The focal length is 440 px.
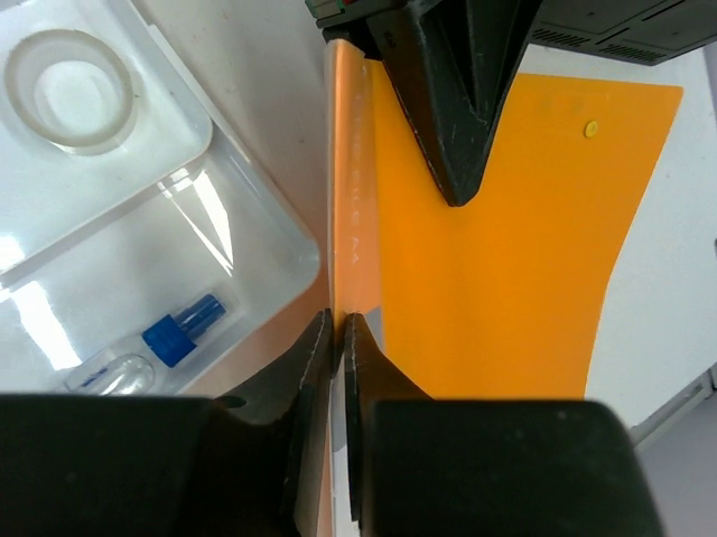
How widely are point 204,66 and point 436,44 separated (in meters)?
0.157

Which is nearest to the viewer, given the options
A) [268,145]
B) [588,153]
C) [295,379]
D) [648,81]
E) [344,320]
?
[295,379]

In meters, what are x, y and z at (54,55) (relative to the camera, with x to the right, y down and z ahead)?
(-0.144, -0.104, 0.206)

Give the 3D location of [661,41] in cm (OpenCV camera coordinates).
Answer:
(21.9, -16.9, 31.4)

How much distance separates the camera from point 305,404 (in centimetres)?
7.7

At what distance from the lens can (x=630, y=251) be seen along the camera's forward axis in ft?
1.211

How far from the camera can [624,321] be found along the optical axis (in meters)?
0.370

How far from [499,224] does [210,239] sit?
0.149 m

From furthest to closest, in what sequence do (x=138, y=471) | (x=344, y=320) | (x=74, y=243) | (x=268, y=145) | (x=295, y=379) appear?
(x=268, y=145), (x=74, y=243), (x=344, y=320), (x=295, y=379), (x=138, y=471)

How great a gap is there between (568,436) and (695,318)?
482 millimetres

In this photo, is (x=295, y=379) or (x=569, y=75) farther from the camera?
(x=569, y=75)

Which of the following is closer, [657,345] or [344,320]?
[344,320]

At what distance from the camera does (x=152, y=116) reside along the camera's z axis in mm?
224

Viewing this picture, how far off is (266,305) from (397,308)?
95mm

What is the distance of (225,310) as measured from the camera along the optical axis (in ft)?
0.791

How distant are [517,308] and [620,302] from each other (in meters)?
0.204

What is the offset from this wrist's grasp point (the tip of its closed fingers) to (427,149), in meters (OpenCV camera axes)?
(0.031, -0.061, 0.006)

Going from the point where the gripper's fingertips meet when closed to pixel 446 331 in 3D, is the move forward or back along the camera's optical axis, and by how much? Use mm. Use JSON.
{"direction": "forward", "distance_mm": 51}

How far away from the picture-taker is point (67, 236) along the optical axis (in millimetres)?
209

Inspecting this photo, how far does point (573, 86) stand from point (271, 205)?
158mm

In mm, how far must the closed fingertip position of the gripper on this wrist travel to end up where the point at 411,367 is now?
61

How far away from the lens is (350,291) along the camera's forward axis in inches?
5.94

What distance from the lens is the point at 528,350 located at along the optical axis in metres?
0.240

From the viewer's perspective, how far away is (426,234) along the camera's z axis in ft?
0.581

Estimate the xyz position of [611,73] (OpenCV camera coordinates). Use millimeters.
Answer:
(203, -163, 350)

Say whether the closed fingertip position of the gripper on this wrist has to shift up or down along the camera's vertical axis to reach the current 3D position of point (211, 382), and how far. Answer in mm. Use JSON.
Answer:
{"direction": "down", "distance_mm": 43}

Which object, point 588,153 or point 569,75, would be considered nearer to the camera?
point 588,153
